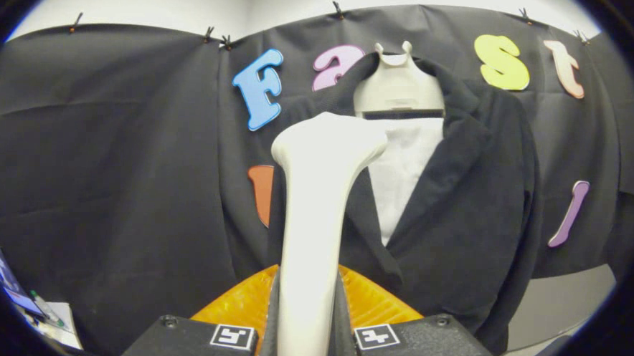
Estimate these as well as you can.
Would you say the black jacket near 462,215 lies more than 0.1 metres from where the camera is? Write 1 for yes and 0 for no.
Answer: 1
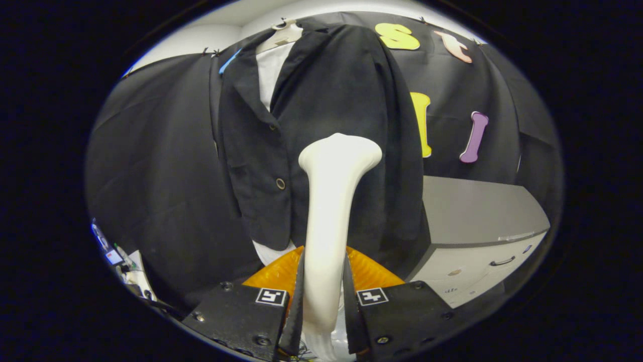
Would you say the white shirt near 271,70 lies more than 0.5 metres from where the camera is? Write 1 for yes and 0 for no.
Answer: 0
